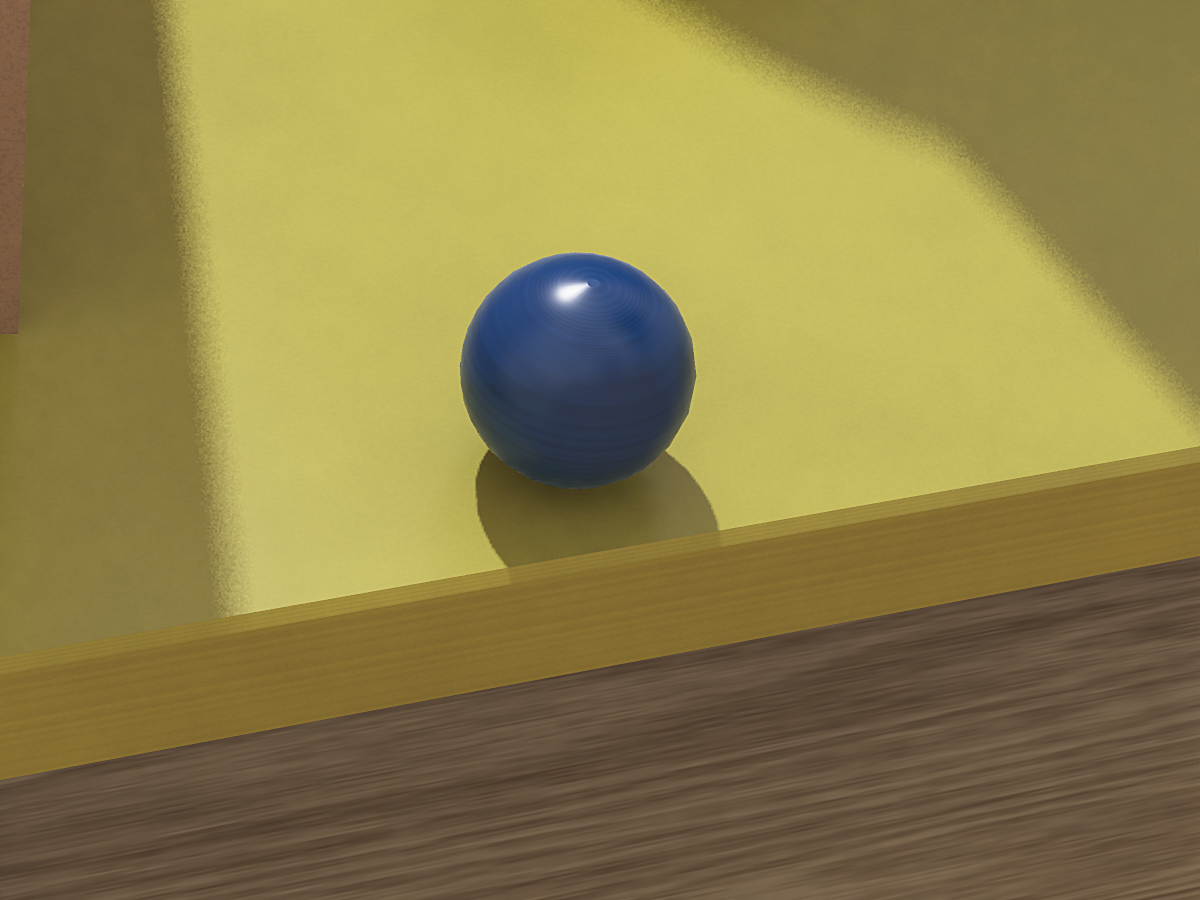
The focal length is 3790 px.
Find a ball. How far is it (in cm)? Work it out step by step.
Position in the image: (577, 370)
Edges: (525, 265), (630, 476)
Apparent size = sqrt((630 - 525)^2 + (476 - 265)^2) = 236 px
Actual size ≈ 3.9 cm
Distance from the camera = focal length * actual size / apparent size = 3790 * 3.9 / 236 = 62.6 cm
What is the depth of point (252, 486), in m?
0.638
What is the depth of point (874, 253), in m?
0.703
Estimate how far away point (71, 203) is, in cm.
68.3
